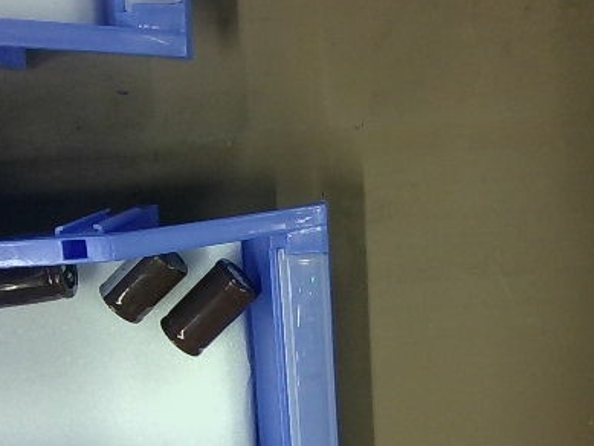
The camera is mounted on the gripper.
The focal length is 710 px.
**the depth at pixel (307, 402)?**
14.9 in

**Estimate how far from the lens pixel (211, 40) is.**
16.7 in

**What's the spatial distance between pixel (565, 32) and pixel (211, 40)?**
8.1 in

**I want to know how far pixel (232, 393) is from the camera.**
16.4 in

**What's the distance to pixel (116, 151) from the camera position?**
17.1 in

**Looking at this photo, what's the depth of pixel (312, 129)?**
16.9 in

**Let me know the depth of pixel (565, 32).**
16.4 in

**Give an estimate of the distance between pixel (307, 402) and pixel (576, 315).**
7.3 in

